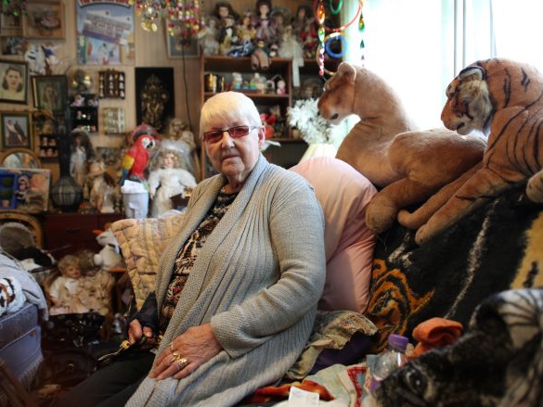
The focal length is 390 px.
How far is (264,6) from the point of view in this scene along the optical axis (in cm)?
318

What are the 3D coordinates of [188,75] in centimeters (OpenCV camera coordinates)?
(-72, -111, 340)

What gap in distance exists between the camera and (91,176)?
124 inches

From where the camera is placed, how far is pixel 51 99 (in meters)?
3.27

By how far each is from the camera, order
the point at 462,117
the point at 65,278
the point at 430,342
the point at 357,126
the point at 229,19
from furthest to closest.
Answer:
the point at 229,19
the point at 65,278
the point at 357,126
the point at 462,117
the point at 430,342

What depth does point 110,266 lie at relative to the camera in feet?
8.53

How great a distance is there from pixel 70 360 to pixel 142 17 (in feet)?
8.92

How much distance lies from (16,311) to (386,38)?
2570mm

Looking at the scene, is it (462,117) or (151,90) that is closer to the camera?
(462,117)

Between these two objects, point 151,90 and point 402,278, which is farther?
point 151,90

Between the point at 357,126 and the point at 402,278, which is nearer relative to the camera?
the point at 402,278

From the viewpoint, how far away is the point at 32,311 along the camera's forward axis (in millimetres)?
2017

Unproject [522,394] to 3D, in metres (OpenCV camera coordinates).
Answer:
(0.32, 0.25, 0.51)

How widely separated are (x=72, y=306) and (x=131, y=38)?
7.29 ft

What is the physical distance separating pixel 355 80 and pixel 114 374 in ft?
4.30

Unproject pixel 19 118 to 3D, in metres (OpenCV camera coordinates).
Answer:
(-2.11, -0.71, 3.25)

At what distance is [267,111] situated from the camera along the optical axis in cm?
337

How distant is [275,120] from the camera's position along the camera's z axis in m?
3.25

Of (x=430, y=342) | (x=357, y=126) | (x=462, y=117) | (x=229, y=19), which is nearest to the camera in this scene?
(x=430, y=342)

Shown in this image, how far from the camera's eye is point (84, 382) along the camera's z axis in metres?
1.07

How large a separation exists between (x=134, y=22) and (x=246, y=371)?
323cm

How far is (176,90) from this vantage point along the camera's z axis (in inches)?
133

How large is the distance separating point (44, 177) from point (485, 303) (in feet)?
11.1
